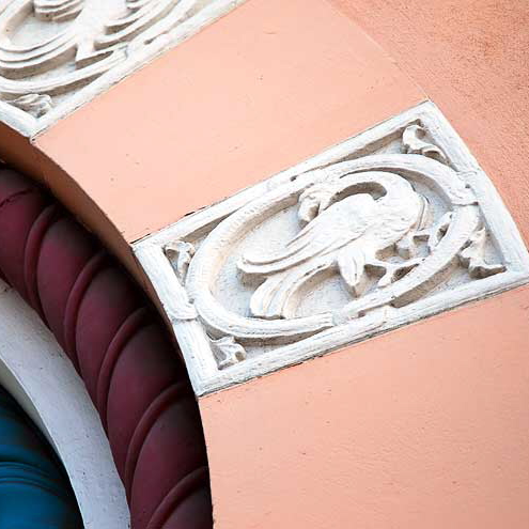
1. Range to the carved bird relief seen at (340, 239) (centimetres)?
Roughly 249.0 centimetres from the viewpoint.
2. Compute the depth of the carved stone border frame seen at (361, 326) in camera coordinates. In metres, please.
The camera is 2.376 metres from the carved stone border frame seen at (361, 326).
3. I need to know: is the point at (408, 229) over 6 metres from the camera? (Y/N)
N
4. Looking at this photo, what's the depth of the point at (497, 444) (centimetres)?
Approximately 223.8 centimetres.
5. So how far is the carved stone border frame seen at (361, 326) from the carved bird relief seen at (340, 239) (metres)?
Roughly 0.160 metres in a straight line.
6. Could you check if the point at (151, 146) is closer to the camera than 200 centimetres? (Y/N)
N
